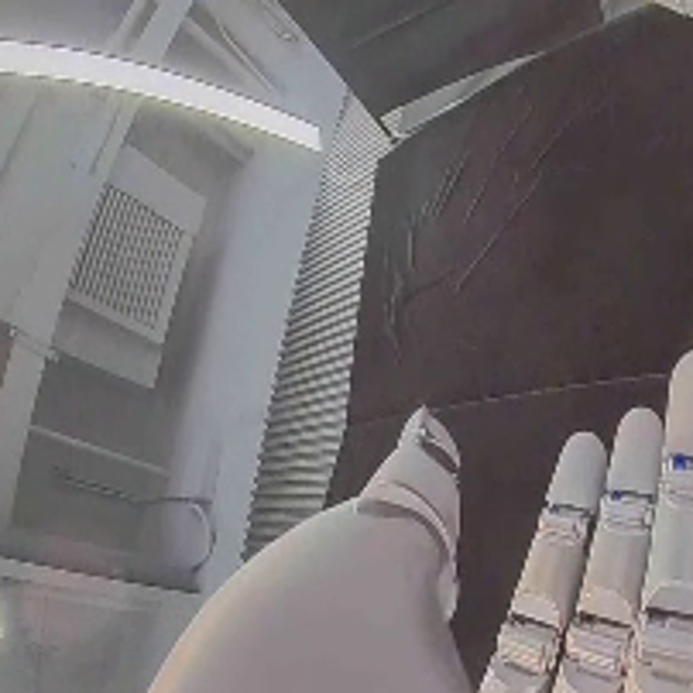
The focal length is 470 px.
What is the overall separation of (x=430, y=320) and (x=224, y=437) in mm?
1187

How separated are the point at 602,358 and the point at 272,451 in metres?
1.272

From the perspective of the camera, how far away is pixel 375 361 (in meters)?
1.239

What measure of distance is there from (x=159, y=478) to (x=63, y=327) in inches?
29.43

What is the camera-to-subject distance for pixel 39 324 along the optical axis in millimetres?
1938

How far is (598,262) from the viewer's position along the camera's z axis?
78.5 centimetres

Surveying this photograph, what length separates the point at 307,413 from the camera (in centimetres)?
159.5

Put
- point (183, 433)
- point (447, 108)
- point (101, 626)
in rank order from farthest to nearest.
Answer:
point (183, 433), point (101, 626), point (447, 108)

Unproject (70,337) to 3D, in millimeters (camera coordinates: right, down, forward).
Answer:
(-1295, -108, 2062)

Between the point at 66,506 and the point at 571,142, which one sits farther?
the point at 66,506

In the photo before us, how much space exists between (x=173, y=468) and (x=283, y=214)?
3.578 ft

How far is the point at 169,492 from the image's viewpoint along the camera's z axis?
215.0cm

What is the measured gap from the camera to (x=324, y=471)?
139.9 cm

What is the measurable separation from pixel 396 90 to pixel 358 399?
2.573 feet

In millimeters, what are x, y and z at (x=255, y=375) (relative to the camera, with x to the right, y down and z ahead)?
(-377, 87, 1948)

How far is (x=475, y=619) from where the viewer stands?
28.69 inches

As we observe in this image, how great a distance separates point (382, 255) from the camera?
1359 mm

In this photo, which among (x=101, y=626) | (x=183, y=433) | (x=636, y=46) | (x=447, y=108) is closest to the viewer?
(x=636, y=46)

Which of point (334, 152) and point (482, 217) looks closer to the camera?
point (482, 217)

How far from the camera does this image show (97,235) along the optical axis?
2.195 metres

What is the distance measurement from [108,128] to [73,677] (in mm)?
1964

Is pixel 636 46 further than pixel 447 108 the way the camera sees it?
No

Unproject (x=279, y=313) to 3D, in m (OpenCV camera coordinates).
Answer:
(-0.279, -0.115, 1.990)
